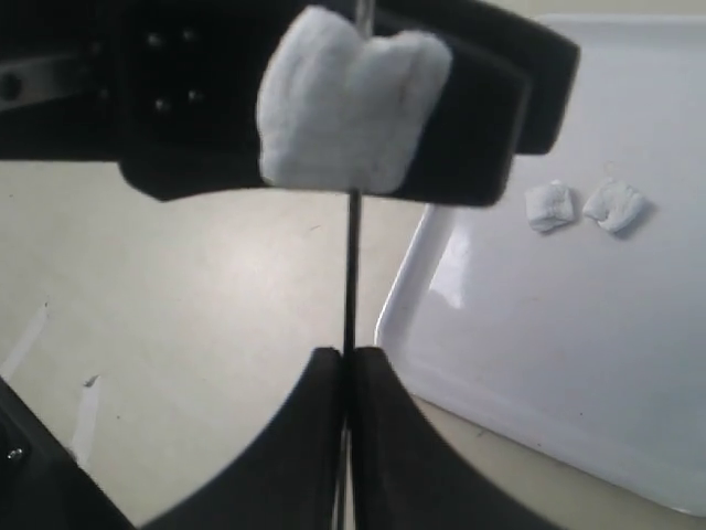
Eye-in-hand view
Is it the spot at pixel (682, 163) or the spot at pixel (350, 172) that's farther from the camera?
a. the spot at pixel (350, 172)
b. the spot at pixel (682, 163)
b
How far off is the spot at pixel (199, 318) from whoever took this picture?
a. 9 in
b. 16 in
b
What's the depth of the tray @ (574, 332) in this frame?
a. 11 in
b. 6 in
a
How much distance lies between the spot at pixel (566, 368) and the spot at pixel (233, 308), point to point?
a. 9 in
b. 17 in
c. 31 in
a
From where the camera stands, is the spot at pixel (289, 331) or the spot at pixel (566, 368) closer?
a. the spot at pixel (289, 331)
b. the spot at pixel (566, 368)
b
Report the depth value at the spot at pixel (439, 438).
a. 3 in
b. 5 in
a
